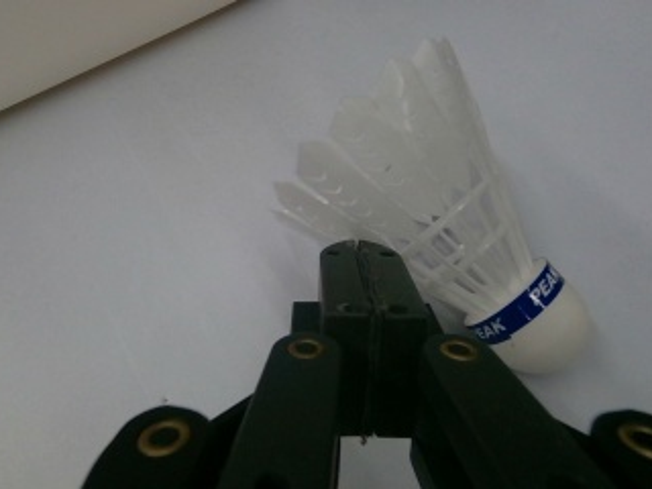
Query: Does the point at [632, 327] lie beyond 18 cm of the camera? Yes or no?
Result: no
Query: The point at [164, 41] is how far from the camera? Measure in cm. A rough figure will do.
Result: 19 cm
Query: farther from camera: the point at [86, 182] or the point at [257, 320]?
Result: the point at [86, 182]
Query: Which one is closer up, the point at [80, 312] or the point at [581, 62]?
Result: the point at [80, 312]
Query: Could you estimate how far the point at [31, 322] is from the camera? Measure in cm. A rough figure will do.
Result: 14 cm
